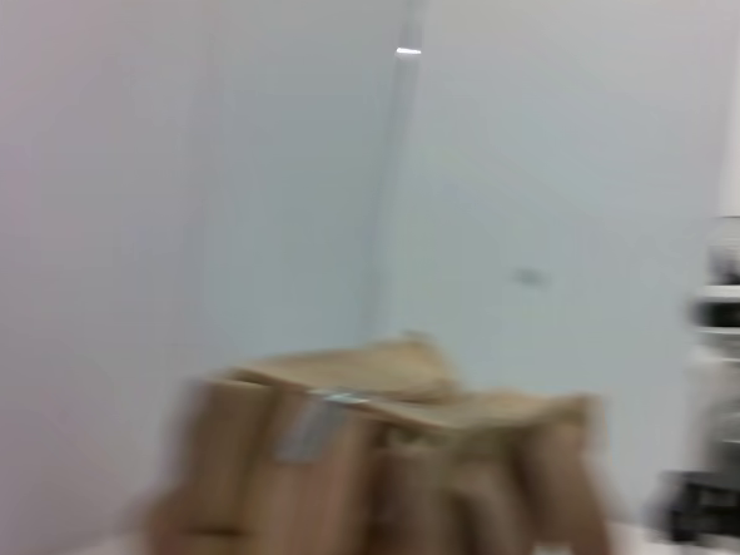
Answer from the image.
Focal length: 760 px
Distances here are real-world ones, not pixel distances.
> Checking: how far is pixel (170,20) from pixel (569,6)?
around 553 millimeters
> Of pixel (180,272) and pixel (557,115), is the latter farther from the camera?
yep
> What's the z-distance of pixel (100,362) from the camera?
around 575 millimeters
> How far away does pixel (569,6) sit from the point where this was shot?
around 954 millimeters
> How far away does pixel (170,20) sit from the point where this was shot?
around 593 millimeters
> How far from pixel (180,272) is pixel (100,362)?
around 104 millimeters
